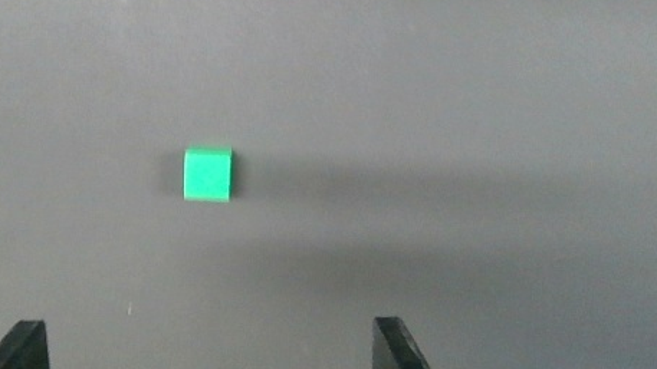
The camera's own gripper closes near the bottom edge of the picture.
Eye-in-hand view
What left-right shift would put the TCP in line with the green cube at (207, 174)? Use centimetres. 2.2 cm left
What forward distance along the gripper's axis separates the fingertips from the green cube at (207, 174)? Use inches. 11.1 in
